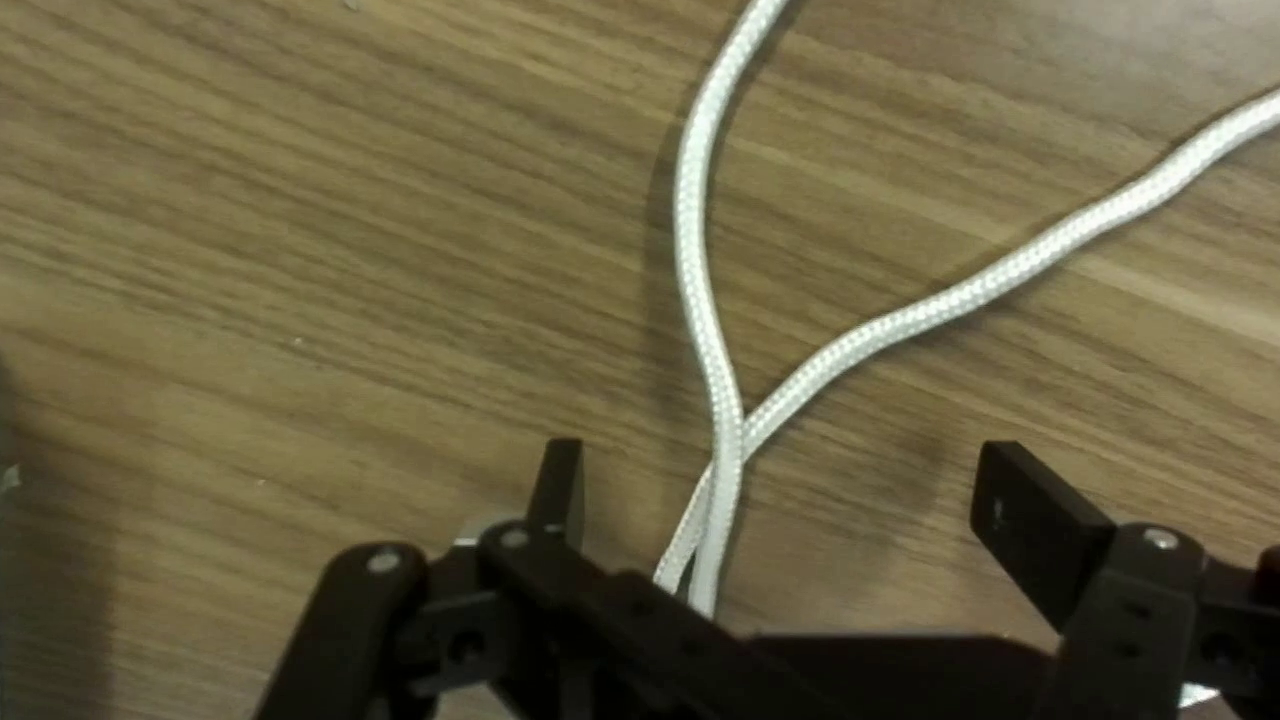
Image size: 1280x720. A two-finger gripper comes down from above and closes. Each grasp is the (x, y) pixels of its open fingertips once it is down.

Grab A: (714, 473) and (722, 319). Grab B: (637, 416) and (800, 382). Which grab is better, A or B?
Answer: B

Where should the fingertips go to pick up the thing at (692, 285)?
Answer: [[631, 353], [789, 354]]

